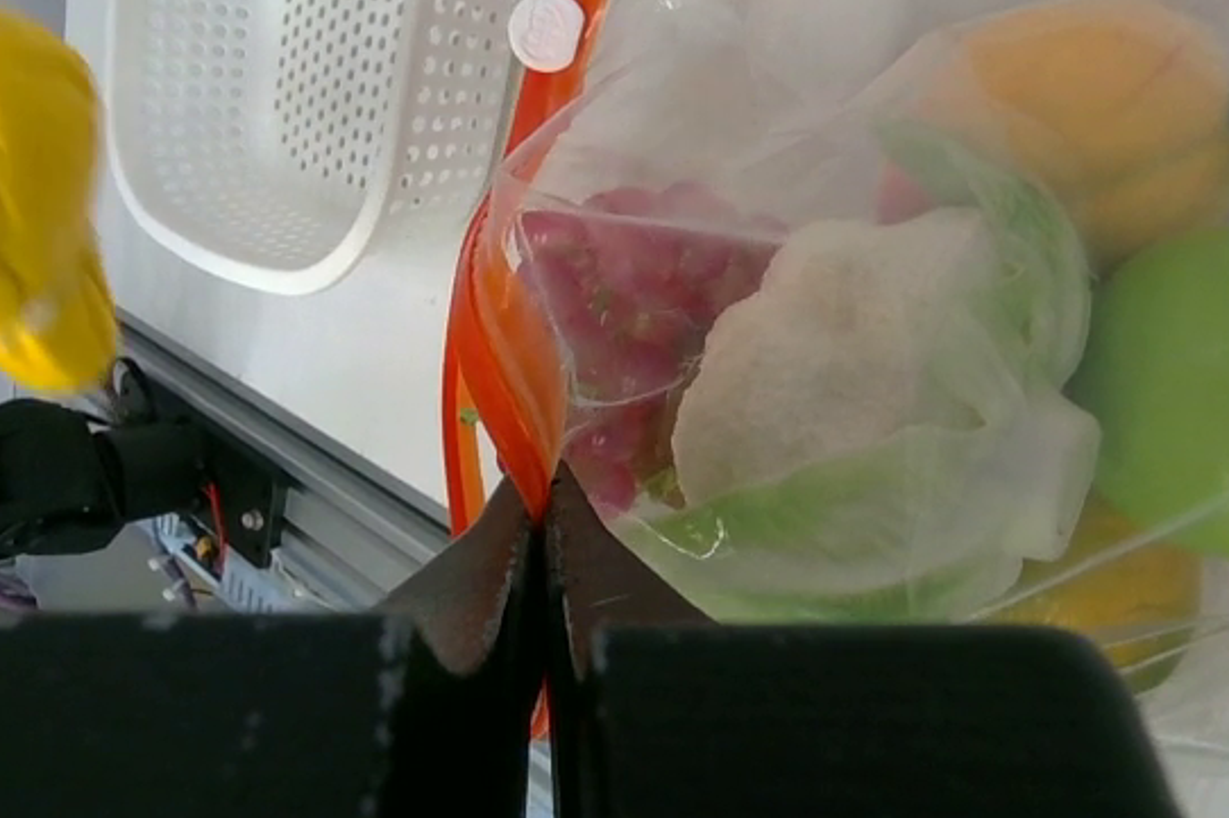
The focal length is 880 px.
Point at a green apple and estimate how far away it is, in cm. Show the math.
Position in the image: (1164, 377)
Edges: (1164, 243), (1164, 522)
Span in the image = 522 − 243 = 279 px
True span ≈ 7.3 cm
Depth = focal length × true span ÷ span in the image = 880 × 7.3 ÷ 279 = 23.0 cm
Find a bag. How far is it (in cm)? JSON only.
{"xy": [899, 354], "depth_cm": 20.5}
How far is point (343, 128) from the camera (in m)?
0.488
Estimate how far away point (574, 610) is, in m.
0.082
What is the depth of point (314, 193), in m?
0.502
